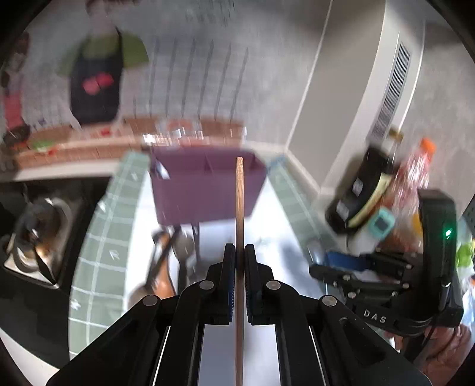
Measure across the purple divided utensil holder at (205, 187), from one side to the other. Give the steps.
Real size ~ 13.4 cm
Edge pixels: (207, 146), (210, 221)
Size in pixels = sqrt((210 - 207)**2 + (221 - 146)**2) = 75 px
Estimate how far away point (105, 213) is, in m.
0.267
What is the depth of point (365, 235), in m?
0.304
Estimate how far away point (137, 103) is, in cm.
33.9
